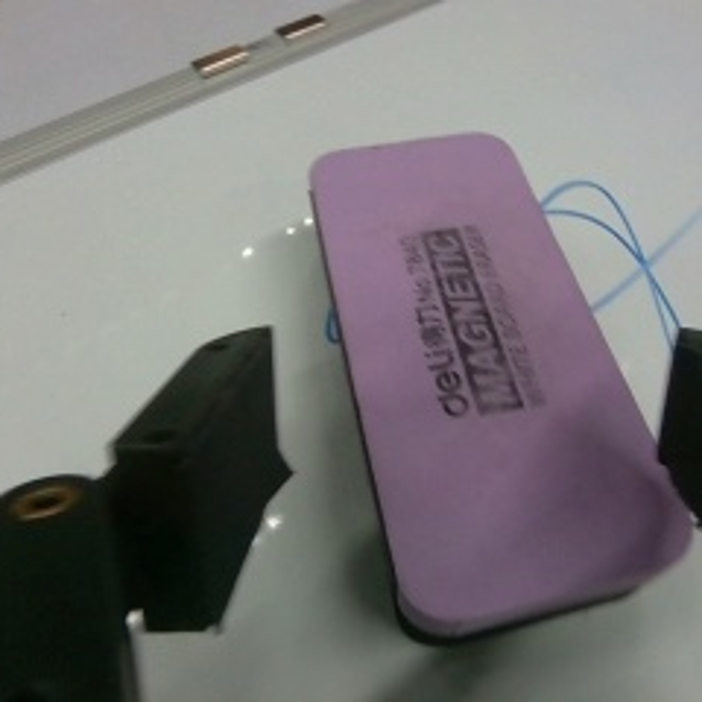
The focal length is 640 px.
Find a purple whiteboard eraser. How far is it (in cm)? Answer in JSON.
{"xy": [530, 507], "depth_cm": 10.5}
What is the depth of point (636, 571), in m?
0.097
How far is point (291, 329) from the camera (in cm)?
15.8
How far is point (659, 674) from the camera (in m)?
0.117
